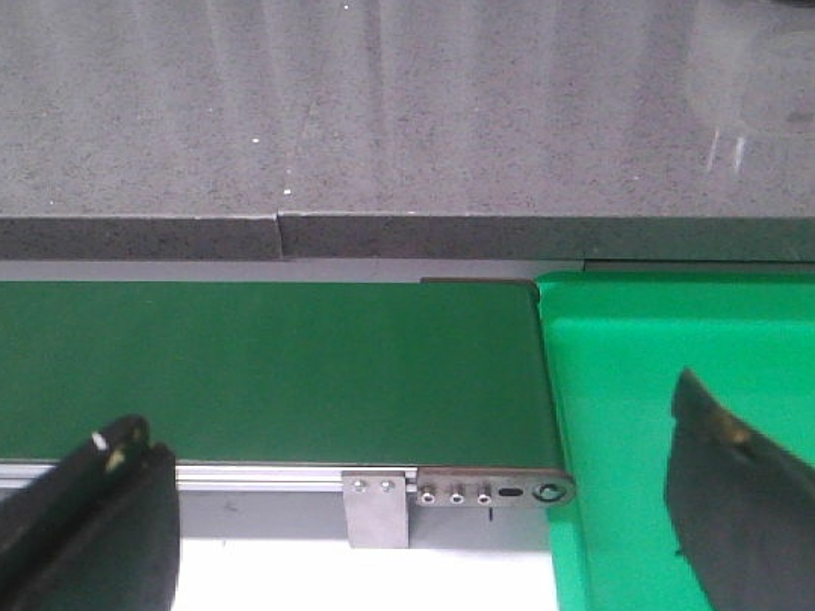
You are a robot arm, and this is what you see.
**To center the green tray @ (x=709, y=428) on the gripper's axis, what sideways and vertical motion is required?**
right by 39 mm, up by 13 mm

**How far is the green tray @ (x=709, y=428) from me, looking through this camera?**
about 103 mm

